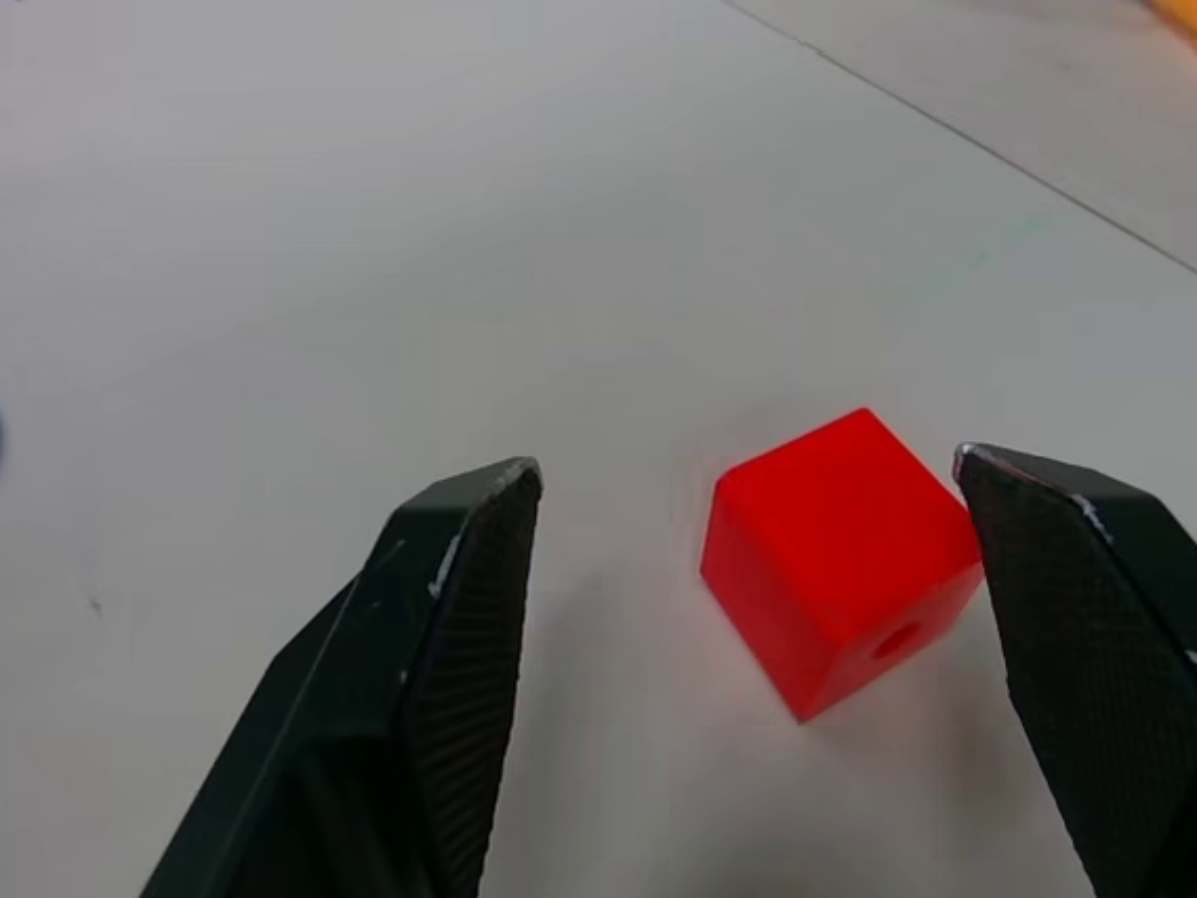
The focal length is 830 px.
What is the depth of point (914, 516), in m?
0.103
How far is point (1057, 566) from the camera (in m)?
0.078
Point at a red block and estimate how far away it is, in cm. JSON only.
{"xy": [850, 549], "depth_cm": 10.0}
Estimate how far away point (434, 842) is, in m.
0.063
